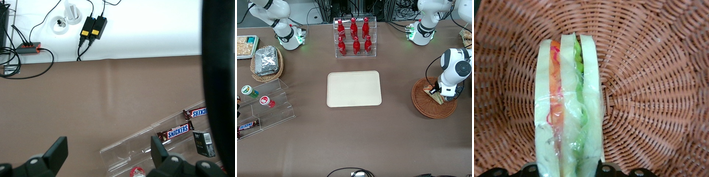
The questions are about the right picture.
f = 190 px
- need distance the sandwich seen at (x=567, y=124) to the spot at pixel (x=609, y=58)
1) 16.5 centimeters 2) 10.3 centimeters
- 2) 10.3 centimeters
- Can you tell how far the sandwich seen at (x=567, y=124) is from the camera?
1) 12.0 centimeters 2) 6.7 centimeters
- 1) 12.0 centimeters
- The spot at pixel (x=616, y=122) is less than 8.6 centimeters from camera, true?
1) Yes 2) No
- 2) No
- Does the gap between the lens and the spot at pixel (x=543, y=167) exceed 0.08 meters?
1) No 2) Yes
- 2) Yes
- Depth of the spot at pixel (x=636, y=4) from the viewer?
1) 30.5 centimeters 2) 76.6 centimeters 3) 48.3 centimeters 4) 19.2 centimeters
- 4) 19.2 centimeters
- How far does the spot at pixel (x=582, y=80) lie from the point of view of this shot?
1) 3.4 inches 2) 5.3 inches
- 2) 5.3 inches
